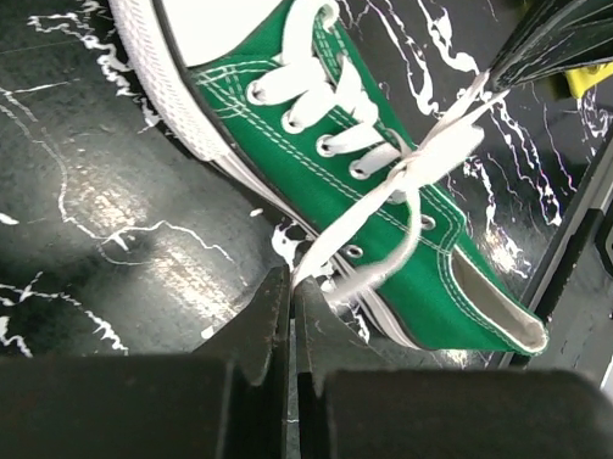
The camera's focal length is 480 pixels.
how far away is point (x=100, y=306) from the camera in this shot
[A] 101 mm
[B] 188 mm
[C] 54 mm
-> [B]
Range to point (x=402, y=230)?
[A] 410 mm
[B] 54 mm
[C] 106 mm
[D] 208 mm
-> [D]
In this picture, how far from the camera is point (x=226, y=311)?
[A] 218 mm
[B] 134 mm
-> [A]
What's the camera's distance to point (x=88, y=22)?
[A] 178 mm
[B] 372 mm
-> [A]
As seen in the photo, which lies farther from the camera: point (x=533, y=106) or point (x=210, y=438)?
[A] point (x=533, y=106)
[B] point (x=210, y=438)
-> [A]
I need to know if point (x=556, y=151) is closer than 700 mm to the camera.
[A] Yes
[B] No
-> [A]
